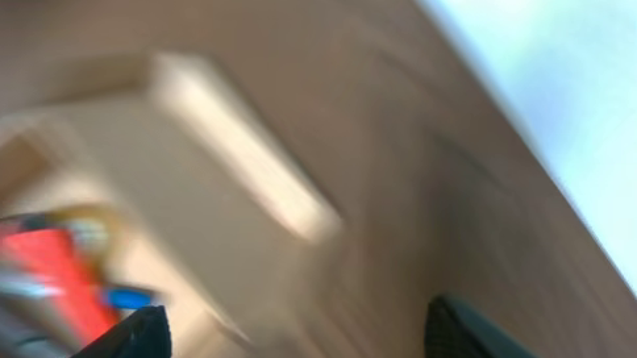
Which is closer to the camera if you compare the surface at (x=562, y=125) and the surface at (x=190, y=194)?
Going with the surface at (x=190, y=194).
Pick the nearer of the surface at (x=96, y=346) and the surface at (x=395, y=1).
The surface at (x=96, y=346) is in front.
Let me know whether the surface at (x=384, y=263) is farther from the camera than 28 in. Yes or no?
no
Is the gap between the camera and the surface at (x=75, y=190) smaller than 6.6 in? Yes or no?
no
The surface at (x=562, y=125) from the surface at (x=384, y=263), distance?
Around 9.3 in, point to point.
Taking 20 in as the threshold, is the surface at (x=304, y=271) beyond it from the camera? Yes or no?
no
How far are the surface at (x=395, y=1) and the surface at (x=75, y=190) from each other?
~15.3 in
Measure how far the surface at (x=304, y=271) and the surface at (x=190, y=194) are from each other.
They're about 5.0 in apart.
